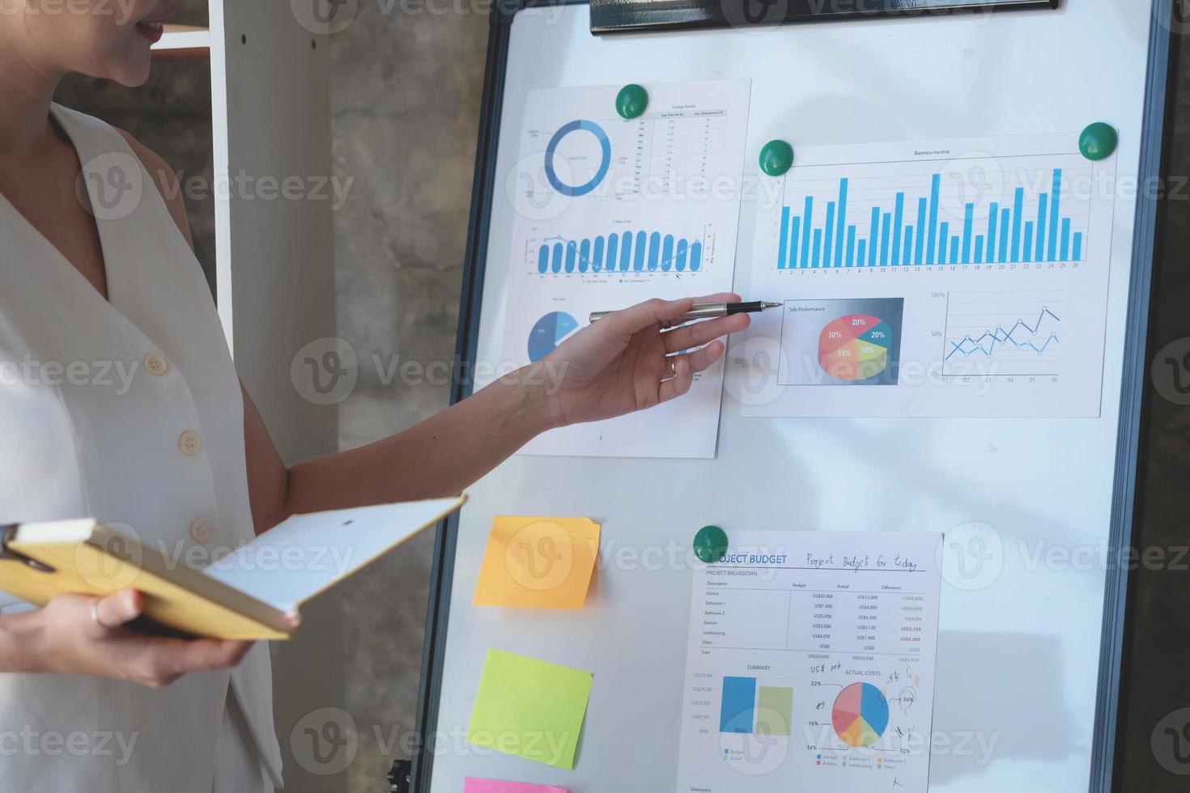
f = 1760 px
Does the green sticky note located at <529, 709> measure less than 0.053 m from side to side? Answer: no
Along whichever side is longest, how long is the printed chart paper located at <625, 238>? Use m. A rough figure will do. Just the number. Answer: 0.3
From where this photo was taken, how far away is the printed chart paper located at <625, 238>? Use m. A rough figure will do. Just the number. Answer: 1.4
